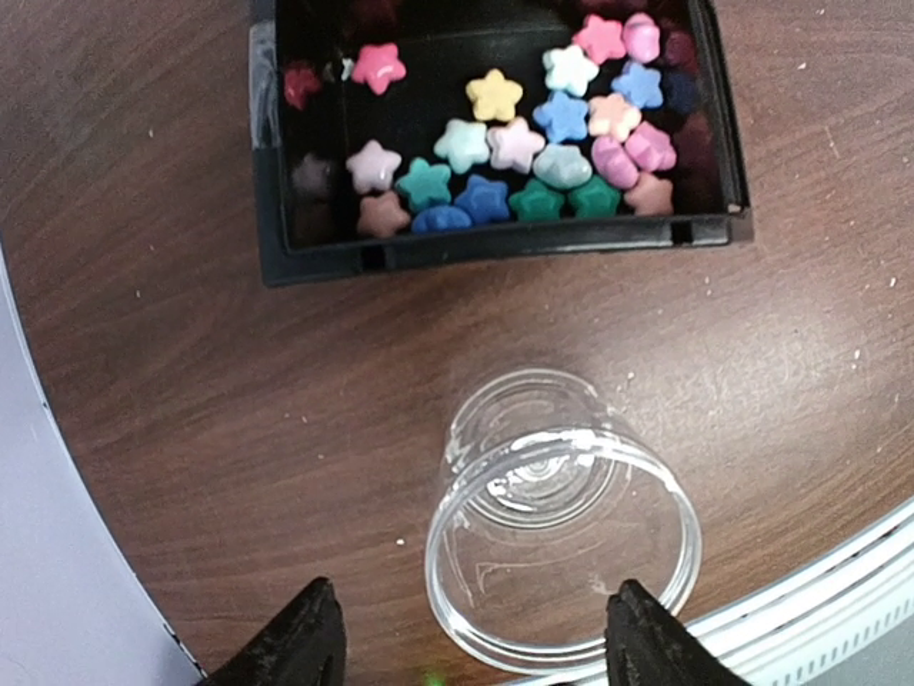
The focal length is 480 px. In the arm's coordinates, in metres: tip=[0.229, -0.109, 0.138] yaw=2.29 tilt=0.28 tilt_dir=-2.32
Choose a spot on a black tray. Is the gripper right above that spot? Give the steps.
Black tray: at (452, 42)
Where the gripper would land: (482, 433)
Error right in the picture ≈ -0.013 m
Error up in the picture ≈ 0.179 m
Picture right, in the arm's axes = (cos(yaw), sin(yaw)) = (cos(2.29), sin(2.29)) = (-0.659, 0.752)
Picture up, in the arm's axes = (-sin(yaw), cos(yaw)) = (-0.752, -0.659)
Move = error right · picture right + error up · picture up = -0.013 · (-0.659, 0.752) + 0.179 · (-0.752, -0.659) = (-0.126, -0.128) m
Target = tip + move = (0.229, -0.109) + (-0.126, -0.128) = (0.103, -0.237) m
Distance to move = √((-0.126)² + (-0.128)²) = 0.180 m
Lined up (within 0.02 m)? 0.180 ≥ 0.02, so no
